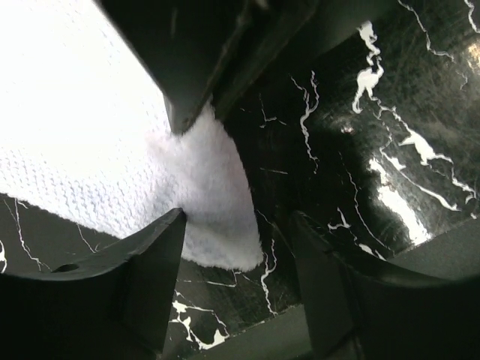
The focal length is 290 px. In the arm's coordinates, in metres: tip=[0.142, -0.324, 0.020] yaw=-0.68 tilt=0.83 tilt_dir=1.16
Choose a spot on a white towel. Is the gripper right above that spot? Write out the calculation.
White towel: at (91, 153)
Where the gripper would land: (239, 219)
Offset right in the image ≈ -0.082 m
Offset up in the image ≈ 0.033 m
Image right, in the arm's axes = (cos(yaw), sin(yaw)) = (cos(-0.68), sin(-0.68)) = (0.778, -0.629)
Image up, in the arm's axes = (-sin(yaw), cos(yaw)) = (0.629, 0.778)
Move = offset right · image right + offset up · image up = -0.082 · (0.778, -0.629) + 0.033 · (0.629, 0.778) = (-0.043, 0.077) m
New position = tip + move = (0.142, -0.324) + (-0.043, 0.077) = (0.099, -0.247) m
Length of the move = √((-0.043)² + 0.077²) = 0.088 m
Lined up (within 0.02 m)? 0.088 ≥ 0.02, so no
